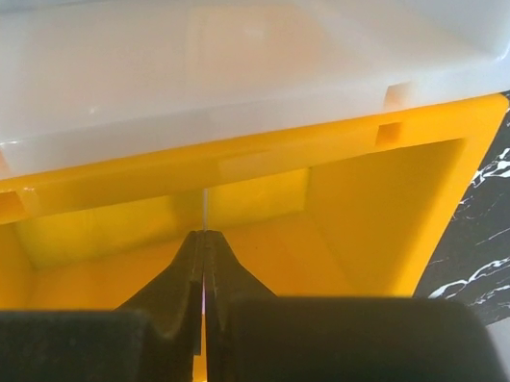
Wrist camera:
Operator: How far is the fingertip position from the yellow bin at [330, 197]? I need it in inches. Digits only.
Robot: 3
